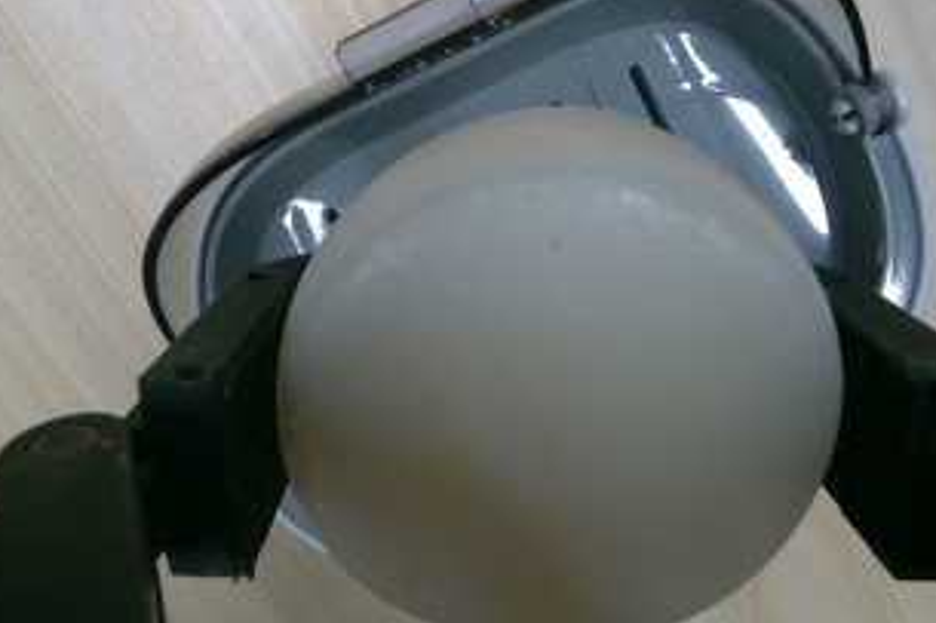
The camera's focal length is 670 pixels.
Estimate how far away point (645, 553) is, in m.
0.077
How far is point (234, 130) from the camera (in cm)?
15.6
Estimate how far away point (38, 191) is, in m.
0.161
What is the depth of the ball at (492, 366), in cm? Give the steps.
Actual size ≈ 6.3 cm
Opposite edges: (280, 366), (839, 366)
Apparent size = 839 - 280 = 559 px
Distance = focal length * actual size / apparent size = 670 * 6.3 / 559 = 7.6 cm
